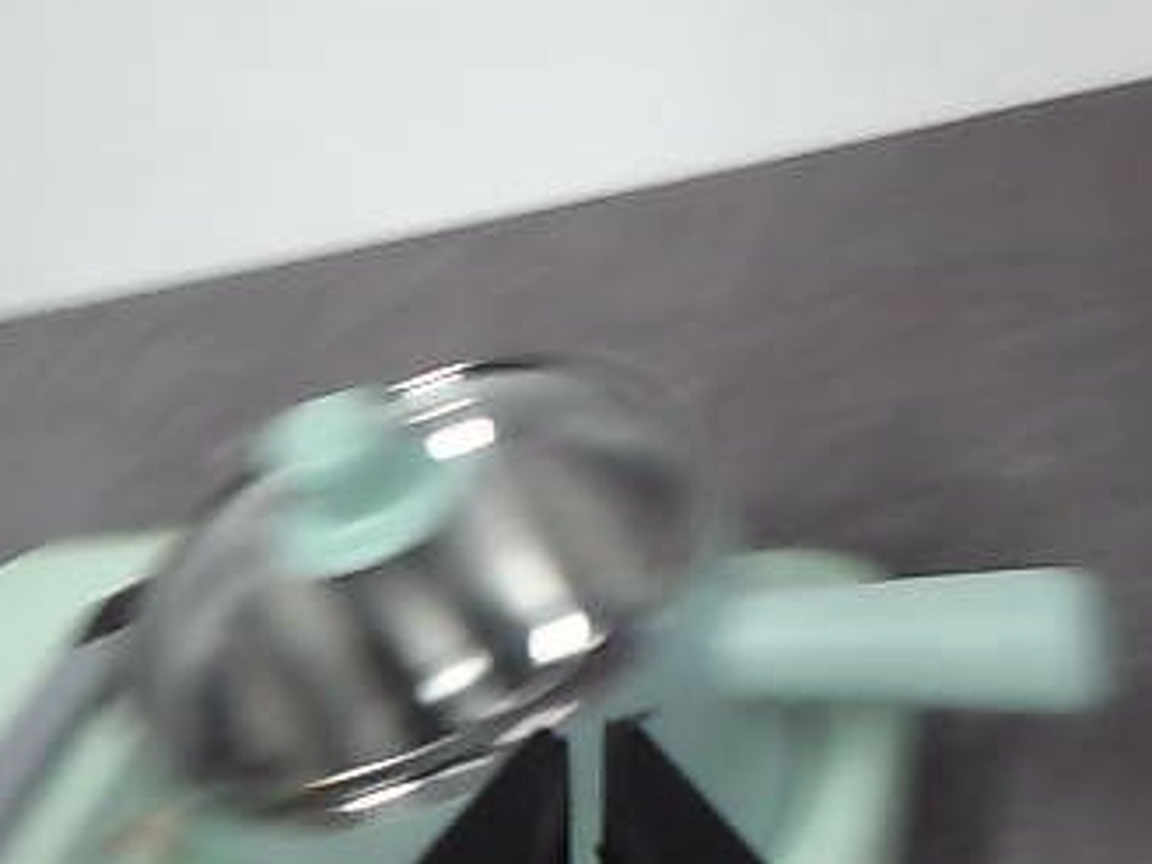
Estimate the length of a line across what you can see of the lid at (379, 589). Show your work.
Real span ≈ 15.0 cm
Opposite edges: (144, 684), (693, 464)
Apparent span = √((693 - 144)² + (684 - 464)²) = 591 px
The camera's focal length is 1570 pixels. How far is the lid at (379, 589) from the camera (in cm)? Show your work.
Distance = focal length · real span / apparent span = 1570 · 15.0 / 591 = 39.8 cm
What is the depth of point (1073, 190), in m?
0.690
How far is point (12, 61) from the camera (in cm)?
93.9
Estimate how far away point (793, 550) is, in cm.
56.7
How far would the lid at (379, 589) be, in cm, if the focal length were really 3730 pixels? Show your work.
Distance = focal length · real span / apparent span = 3730 · 15.0 / 591 = 94.7 cm
